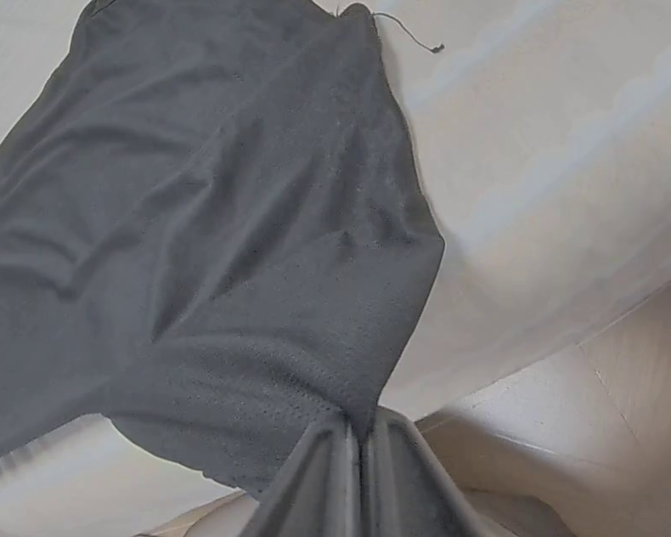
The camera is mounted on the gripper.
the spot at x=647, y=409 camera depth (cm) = 46.2
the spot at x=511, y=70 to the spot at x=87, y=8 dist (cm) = 45.3
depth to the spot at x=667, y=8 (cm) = 16.2
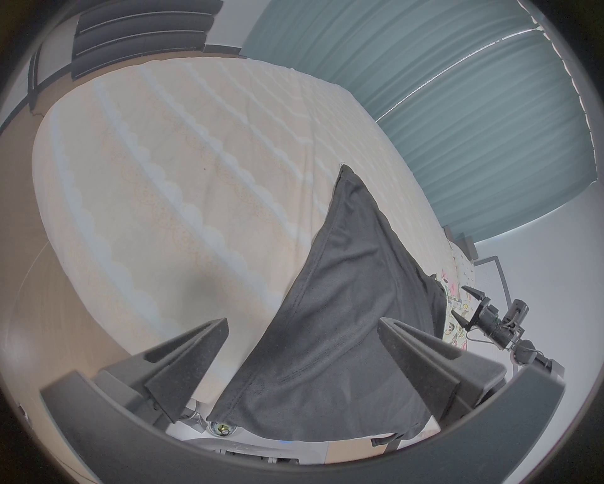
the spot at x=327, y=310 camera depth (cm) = 17.3
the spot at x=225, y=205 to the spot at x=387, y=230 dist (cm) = 31.0
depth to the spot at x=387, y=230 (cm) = 32.3
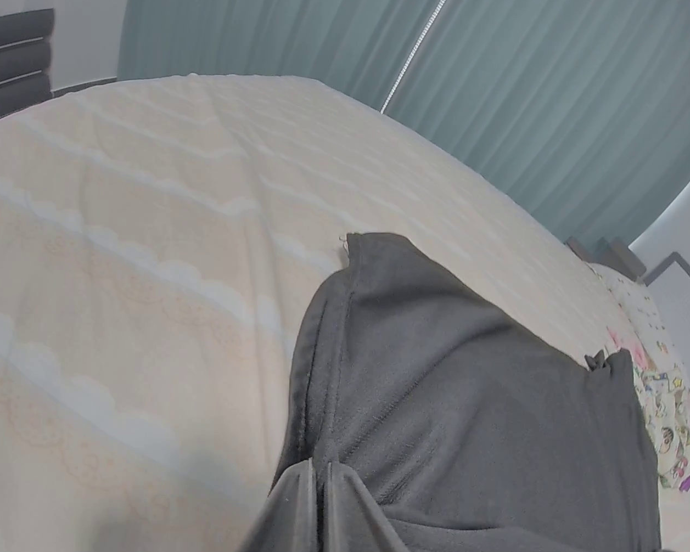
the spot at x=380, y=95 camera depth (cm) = 129.6
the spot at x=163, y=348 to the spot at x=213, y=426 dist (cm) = 4.1
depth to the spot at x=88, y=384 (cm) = 7.9
